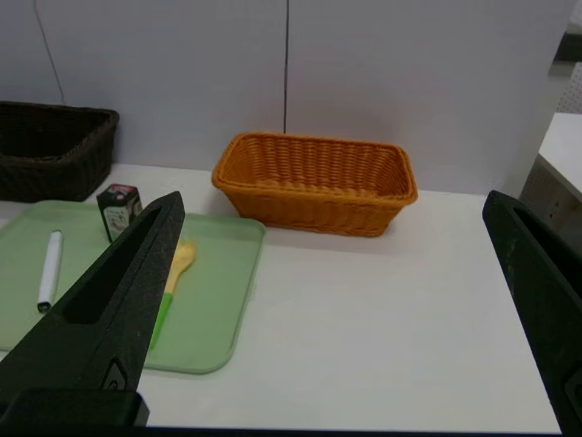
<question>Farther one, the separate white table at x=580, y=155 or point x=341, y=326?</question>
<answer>the separate white table at x=580, y=155</answer>
